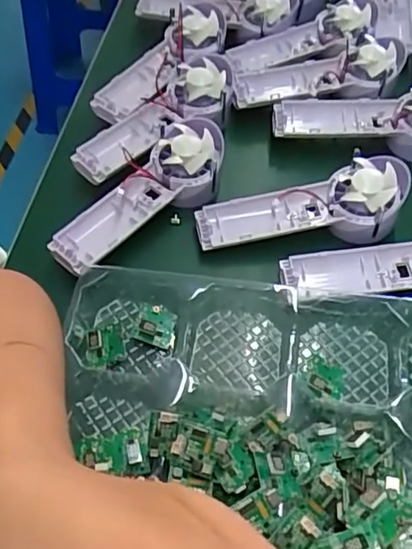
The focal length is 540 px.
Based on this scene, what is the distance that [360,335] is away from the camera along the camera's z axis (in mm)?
410

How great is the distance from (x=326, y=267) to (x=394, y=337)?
3.24 inches

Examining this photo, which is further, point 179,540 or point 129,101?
point 129,101

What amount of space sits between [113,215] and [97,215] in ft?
0.044

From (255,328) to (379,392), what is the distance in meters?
0.099

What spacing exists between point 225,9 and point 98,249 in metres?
0.334

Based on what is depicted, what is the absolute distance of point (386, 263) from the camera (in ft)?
1.479

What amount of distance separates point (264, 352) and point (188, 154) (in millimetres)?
178

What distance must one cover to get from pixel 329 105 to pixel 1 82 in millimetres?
1287

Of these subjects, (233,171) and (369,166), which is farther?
(233,171)

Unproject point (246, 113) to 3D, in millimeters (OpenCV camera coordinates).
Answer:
(40, -159, 542)

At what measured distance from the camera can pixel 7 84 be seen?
1.520 m

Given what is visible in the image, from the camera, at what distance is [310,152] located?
535mm

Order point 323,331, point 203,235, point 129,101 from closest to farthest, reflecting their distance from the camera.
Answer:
point 323,331
point 203,235
point 129,101

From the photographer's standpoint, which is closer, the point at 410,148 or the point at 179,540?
the point at 179,540

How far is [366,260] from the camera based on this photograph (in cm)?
45.3

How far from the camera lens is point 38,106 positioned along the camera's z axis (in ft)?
4.760

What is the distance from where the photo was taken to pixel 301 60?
56.3 centimetres

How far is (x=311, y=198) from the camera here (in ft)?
1.536

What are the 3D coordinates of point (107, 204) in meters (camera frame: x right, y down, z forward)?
(-0.082, -0.059, 0.454)

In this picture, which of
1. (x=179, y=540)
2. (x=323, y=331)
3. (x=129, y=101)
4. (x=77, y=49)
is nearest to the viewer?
(x=179, y=540)

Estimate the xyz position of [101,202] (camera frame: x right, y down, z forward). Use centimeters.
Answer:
(-8.7, -6.0, 45.3)

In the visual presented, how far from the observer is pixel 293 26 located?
23.04 inches
